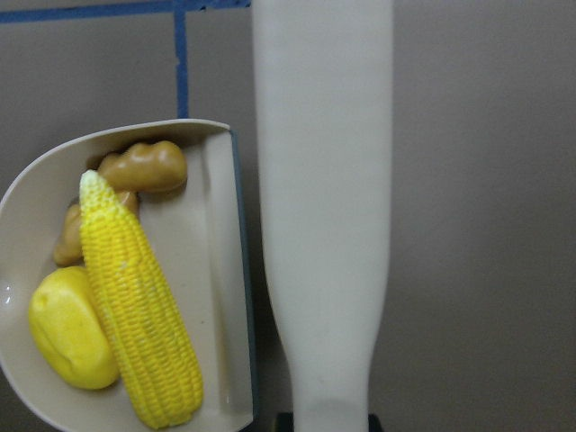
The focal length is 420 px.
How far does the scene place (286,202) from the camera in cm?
11.1

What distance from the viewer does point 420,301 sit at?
0.356 m

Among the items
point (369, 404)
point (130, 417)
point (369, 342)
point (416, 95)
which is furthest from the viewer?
point (369, 404)

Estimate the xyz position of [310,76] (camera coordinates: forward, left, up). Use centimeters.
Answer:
(10.4, -0.5, 3.5)

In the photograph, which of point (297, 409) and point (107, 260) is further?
point (107, 260)

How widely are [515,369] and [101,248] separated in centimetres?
34.6

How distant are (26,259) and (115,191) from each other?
0.271 ft

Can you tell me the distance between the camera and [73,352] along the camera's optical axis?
0.963 feet

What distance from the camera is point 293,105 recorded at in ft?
0.349

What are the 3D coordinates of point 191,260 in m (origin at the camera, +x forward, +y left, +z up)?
(0.347, 0.082, -0.038)

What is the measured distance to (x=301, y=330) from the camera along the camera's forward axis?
0.117 meters

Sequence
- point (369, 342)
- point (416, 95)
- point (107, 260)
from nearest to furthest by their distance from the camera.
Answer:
point (369, 342) < point (107, 260) < point (416, 95)

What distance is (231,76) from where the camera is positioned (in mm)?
350

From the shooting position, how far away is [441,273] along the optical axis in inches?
13.86

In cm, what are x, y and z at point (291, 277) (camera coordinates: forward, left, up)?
(11.5, -0.1, -1.7)

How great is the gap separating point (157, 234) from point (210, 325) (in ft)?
0.287

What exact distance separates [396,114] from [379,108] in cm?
24.9

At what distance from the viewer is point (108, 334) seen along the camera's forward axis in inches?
11.51

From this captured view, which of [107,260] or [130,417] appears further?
[130,417]

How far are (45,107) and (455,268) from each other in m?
0.382

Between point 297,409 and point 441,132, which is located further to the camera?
point 441,132

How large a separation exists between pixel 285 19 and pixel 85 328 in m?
0.272

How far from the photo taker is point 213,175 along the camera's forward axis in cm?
34.3
